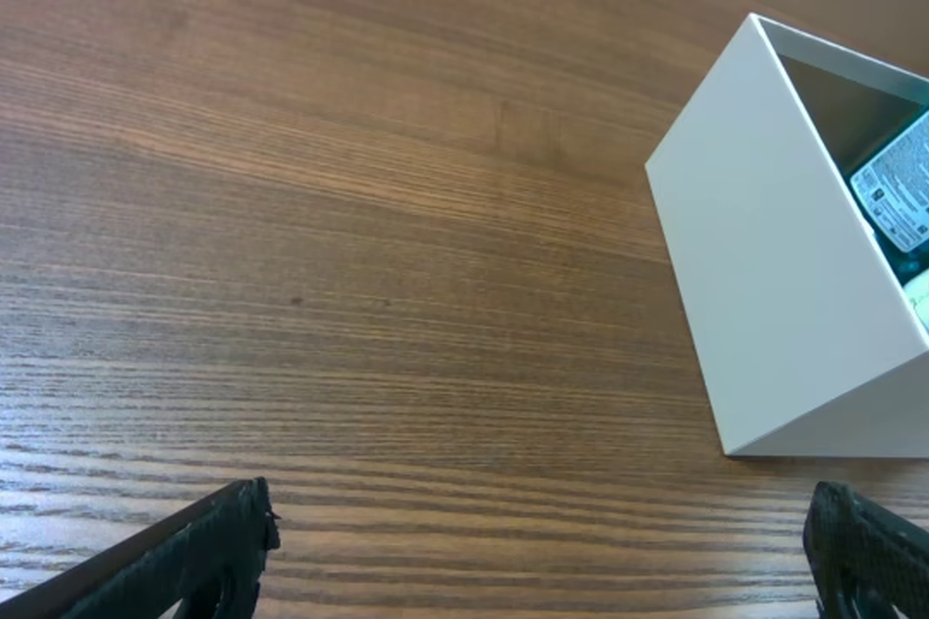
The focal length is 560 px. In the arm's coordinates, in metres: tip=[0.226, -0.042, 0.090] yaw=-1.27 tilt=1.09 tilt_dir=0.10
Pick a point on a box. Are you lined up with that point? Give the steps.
Box: at (833, 384)
Spot straight below the gripper: (423, 589)
Gap right in the image ≈ 0.125 m
Gap up in the image ≈ 0.063 m
Image right, in the arm's axes = (cos(yaw), sin(yaw)) = (cos(-1.27), sin(-1.27)) = (0.296, -0.955)
Image up, in the arm's axes = (-sin(yaw), cos(yaw)) = (0.955, 0.296)
Move = gap right × image right + gap up × image up = 0.125 × (0.296, -0.955) + 0.063 × (0.955, 0.296) = (0.097, -0.101) m
New position = tip + move = (0.226, -0.042) + (0.097, -0.101) = (0.323, -0.143) m
Length of the move = √(0.097² + (-0.101)²) = 0.140 m
Lined up (within 0.02 m)? 0.140 ≥ 0.02, so no
